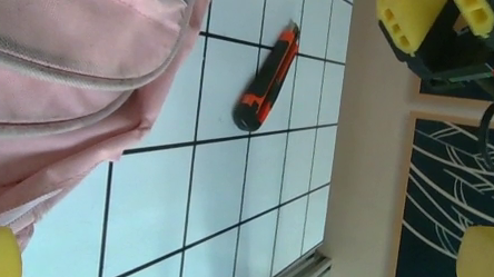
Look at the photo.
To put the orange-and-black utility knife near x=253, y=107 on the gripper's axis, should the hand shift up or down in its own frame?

Move the gripper down.

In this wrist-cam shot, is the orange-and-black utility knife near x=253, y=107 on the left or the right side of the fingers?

The orange-and-black utility knife near x=253, y=107? right.

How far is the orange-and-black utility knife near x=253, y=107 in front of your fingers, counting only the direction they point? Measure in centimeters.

33.3 cm or so.

